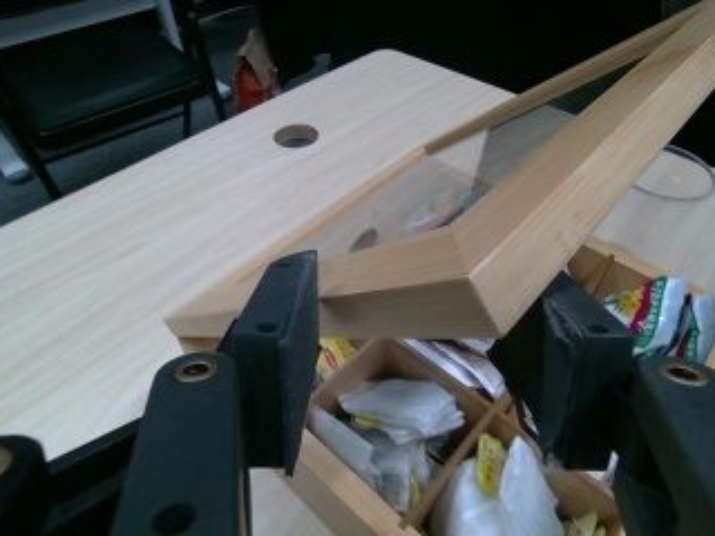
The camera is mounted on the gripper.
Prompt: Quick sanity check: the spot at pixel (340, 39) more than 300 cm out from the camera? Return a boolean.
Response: false

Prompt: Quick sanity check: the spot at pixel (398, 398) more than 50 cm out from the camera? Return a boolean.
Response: false

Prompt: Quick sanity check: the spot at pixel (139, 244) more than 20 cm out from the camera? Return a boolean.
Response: true

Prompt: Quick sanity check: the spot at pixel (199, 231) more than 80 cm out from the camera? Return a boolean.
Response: false

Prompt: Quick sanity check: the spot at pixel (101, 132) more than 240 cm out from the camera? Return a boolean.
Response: false

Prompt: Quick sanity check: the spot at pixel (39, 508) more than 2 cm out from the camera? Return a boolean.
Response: true

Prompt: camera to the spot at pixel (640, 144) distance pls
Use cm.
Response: Around 10.5 cm.

